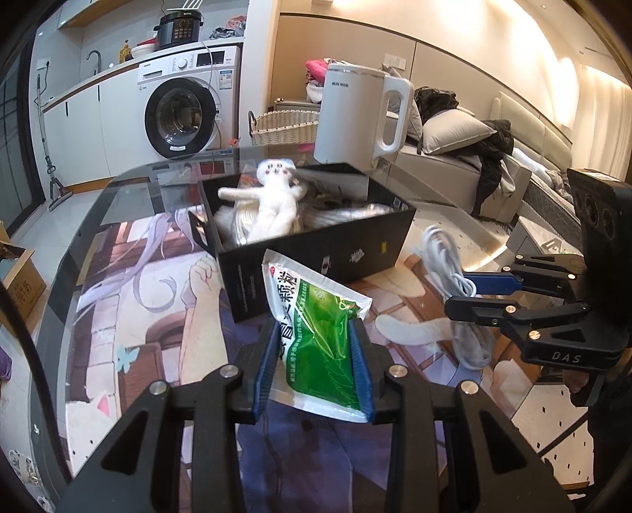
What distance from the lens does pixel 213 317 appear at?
0.185 m

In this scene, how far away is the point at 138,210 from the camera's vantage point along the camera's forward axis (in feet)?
0.991

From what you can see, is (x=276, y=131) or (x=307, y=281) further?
(x=276, y=131)

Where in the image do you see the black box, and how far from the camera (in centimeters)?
(316, 255), 18.1 centimeters

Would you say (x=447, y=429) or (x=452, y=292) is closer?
(x=447, y=429)

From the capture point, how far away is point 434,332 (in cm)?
19.5

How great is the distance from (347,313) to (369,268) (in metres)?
0.111

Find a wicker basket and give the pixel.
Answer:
(285, 125)

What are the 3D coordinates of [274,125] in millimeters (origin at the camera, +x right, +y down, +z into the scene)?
(-228, -765, 1194)

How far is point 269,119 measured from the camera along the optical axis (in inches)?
45.11

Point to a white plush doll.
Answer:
(274, 201)

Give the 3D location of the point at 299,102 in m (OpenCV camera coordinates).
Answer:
(-0.097, -1.008, 1.286)

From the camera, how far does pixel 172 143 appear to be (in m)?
1.063

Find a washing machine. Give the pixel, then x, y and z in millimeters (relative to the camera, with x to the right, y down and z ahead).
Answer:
(185, 111), at (-778, -906, 1092)

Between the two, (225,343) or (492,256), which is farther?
(492,256)

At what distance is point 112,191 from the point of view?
374mm

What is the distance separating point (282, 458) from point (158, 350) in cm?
12.3

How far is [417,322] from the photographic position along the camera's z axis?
20.3 centimetres

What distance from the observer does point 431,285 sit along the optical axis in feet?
0.793

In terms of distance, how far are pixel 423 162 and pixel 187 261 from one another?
1.268 meters

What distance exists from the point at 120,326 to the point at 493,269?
0.459m

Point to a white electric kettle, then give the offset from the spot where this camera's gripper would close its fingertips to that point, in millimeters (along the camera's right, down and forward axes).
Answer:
(359, 114), offset (87, -321, 272)
